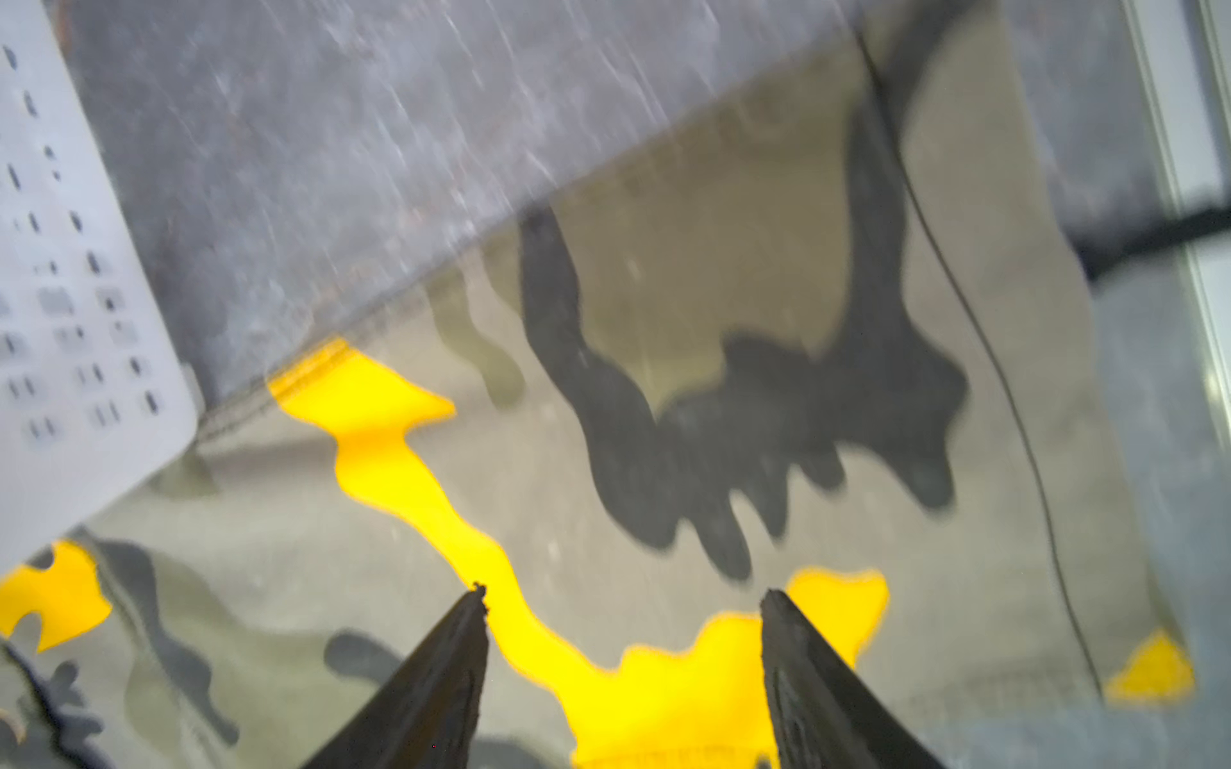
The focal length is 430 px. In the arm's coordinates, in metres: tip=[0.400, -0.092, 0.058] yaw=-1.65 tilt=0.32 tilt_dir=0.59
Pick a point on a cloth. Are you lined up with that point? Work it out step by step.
Cloth: at (745, 377)
Spot straight below the gripper: (644, 509)
Error right in the image ~ 0.029 m
Error up in the image ~ 0.042 m
Image right, in the arm's axes = (cos(yaw), sin(yaw)) = (cos(-1.65), sin(-1.65)) = (-0.079, -0.997)
Image up, in the arm's axes = (-sin(yaw), cos(yaw)) = (0.997, -0.079)
Move = error right * image right + error up * image up = 0.029 * (-0.079, -0.997) + 0.042 * (0.997, -0.079) = (0.040, -0.032) m
Goal = tip + move = (0.400, -0.092) + (0.040, -0.032) = (0.440, -0.124) m
Distance to move = sqrt(0.040**2 + (-0.032)**2) = 0.051 m
Lined up (within 0.02 m)? 0.051 >= 0.02, so no
